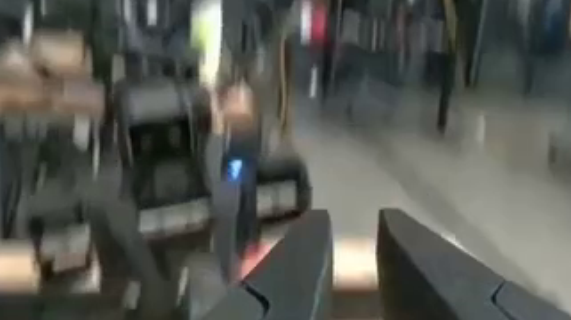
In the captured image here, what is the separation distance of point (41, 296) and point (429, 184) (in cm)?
307.7

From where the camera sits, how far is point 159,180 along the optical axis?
1.291 ft

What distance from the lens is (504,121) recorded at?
4475 mm

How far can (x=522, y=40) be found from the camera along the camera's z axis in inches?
170.34

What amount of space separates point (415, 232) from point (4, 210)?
1646mm

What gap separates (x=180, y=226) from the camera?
1.292ft

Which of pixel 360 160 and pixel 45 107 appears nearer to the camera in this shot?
pixel 45 107

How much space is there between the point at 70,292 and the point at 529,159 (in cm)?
407.9

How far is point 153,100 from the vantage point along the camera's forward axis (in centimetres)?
39.8

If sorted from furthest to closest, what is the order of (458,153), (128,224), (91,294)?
(458,153) > (91,294) > (128,224)

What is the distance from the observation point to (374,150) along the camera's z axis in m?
3.991

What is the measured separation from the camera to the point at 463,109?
4523 millimetres

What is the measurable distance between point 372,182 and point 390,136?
108.4 cm

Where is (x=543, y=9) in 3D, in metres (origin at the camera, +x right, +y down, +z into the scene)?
(1.966, -1.146, 4.250)

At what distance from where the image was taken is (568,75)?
4.321 metres

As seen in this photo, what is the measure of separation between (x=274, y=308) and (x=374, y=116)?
15.484ft

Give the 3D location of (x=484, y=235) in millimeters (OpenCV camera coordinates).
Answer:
(983, 369, 2807)

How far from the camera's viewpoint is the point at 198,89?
409mm

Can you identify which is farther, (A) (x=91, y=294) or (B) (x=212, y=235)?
(A) (x=91, y=294)

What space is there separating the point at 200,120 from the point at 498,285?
33.9 cm

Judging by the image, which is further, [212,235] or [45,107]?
[45,107]

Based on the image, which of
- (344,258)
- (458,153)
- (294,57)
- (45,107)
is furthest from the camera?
(294,57)

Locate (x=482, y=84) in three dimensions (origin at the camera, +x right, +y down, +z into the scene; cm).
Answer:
(155.5, -59.7, 444.5)
